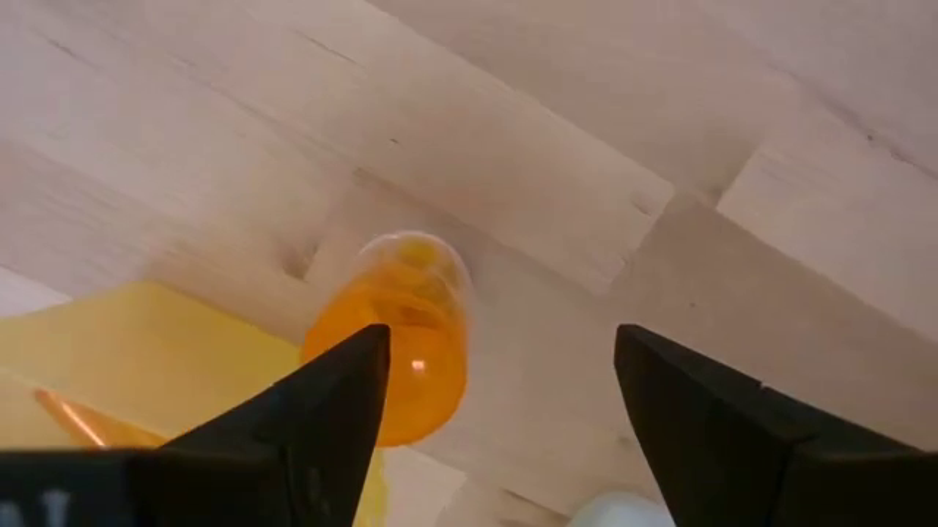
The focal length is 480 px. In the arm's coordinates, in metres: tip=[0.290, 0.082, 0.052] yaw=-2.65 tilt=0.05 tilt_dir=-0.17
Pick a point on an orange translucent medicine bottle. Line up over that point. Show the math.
Orange translucent medicine bottle: at (399, 330)
Going straight down, the gripper lands at: (505, 257)
Gap right in the picture ≈ -0.025 m
Gap up in the picture ≈ 0.008 m (as if seen from straight overhead; perspective puts the point's pixel below the landing spot)
Picture right, in the arm's axes = (cos(yaw), sin(yaw)) = (cos(-2.65), sin(-2.65)) = (-0.882, -0.472)
Picture up, in the arm's axes = (-sin(yaw), cos(yaw)) = (0.472, -0.882)
Move = gap right × picture right + gap up × picture up = -0.025 × (-0.882, -0.472) + 0.008 × (0.472, -0.882) = (0.026, 0.005) m
New position = tip + move = (0.290, 0.082) + (0.026, 0.005) = (0.316, 0.087) m
Distance to move = √(0.026² + 0.005²) = 0.026 m
Already lined up (within 0.02 m)? 0.026 ≥ 0.02, so no
